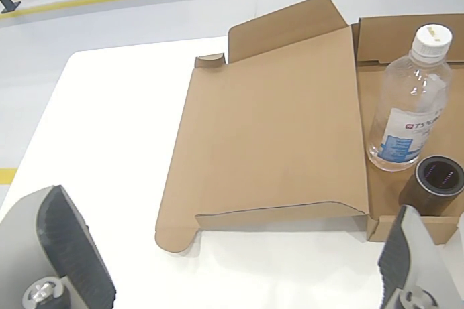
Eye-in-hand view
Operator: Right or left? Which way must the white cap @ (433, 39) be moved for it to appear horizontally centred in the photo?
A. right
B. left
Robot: B
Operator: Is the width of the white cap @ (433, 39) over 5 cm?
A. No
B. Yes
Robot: A
